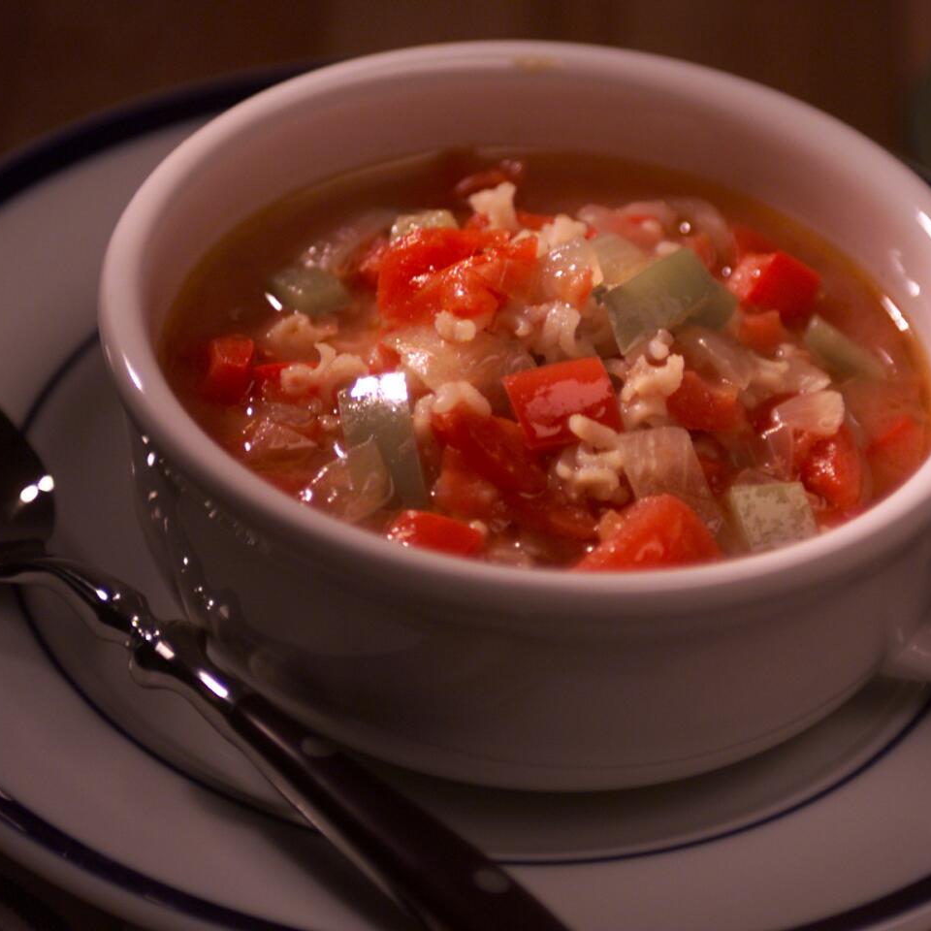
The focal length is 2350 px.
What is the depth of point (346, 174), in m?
0.361
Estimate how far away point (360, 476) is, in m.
0.309
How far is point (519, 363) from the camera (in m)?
0.324
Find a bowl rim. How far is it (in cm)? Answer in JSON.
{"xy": [497, 578], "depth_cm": 26.9}
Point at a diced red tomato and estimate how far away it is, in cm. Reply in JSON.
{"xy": [655, 537], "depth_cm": 30.2}
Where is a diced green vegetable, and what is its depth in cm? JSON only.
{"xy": [667, 299], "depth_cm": 32.8}
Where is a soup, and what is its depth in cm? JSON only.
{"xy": [553, 362], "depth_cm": 32.6}
